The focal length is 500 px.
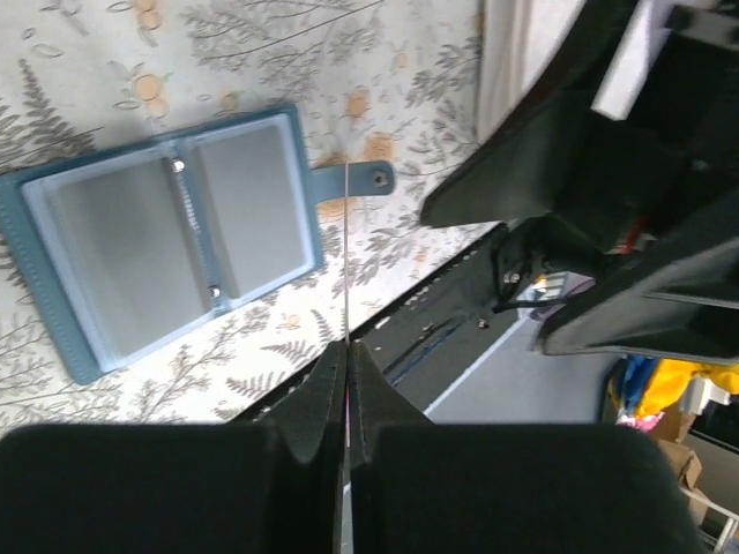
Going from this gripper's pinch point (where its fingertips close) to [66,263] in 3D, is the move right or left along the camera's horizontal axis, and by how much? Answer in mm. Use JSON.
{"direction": "left", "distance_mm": 128}

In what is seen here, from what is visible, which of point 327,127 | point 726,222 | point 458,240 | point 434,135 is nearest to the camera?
point 726,222

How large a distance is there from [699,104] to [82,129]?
0.827ft

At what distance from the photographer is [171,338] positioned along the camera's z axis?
0.26 metres

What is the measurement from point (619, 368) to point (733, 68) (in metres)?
0.78

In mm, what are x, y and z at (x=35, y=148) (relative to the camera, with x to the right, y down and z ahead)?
(-141, -54, 204)

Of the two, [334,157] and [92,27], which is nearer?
[92,27]

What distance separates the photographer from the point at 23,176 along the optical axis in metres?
0.20

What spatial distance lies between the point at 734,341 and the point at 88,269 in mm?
259

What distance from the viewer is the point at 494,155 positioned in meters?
0.20

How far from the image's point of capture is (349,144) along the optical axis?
1.055 ft

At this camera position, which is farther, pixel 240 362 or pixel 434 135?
pixel 434 135

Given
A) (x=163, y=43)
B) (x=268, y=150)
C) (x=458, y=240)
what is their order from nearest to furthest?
(x=163, y=43) → (x=268, y=150) → (x=458, y=240)

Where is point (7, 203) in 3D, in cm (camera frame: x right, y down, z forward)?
(-14.8, -3.0, 19.7)

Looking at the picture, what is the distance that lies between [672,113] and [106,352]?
268mm

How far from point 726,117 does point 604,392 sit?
766 mm

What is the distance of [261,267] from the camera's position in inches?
11.31

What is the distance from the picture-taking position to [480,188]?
20.7 centimetres

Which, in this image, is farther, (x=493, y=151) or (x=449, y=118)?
(x=449, y=118)

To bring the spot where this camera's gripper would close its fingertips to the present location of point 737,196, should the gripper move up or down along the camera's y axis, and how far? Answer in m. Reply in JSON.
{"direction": "up", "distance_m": 0.044}

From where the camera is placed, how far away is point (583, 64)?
0.19 meters

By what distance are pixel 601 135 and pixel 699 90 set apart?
3.7 centimetres

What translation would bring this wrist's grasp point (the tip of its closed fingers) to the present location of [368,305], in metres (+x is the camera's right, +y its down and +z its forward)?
(0.005, 0.001, 0.226)

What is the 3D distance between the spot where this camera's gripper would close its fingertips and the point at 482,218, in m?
0.10

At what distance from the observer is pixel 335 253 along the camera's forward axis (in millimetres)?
338

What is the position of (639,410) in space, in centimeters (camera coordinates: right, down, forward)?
(48.4, 24.0, 89.5)

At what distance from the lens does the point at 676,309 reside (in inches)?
6.59
